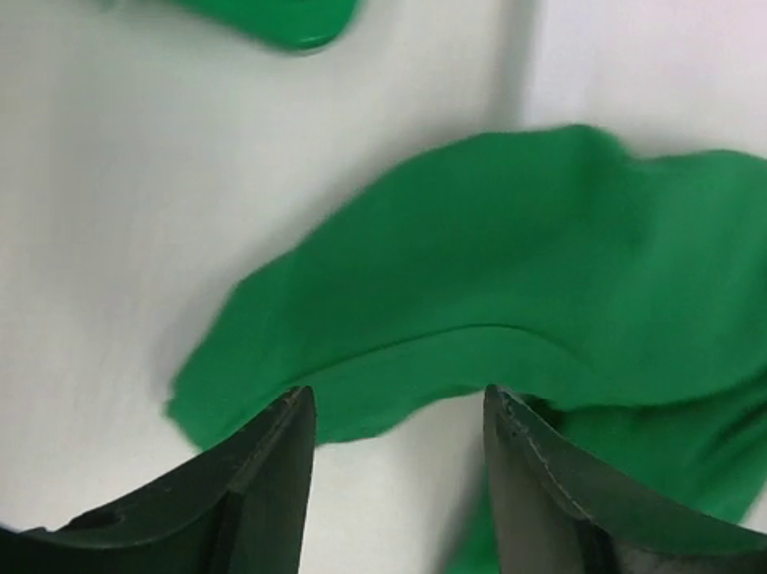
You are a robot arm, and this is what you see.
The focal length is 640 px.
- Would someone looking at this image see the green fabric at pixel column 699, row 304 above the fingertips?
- yes
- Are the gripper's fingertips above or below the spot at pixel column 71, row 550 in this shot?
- above
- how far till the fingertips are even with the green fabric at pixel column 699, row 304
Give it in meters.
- 0.094 m
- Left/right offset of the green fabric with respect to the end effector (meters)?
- 0.126 m right
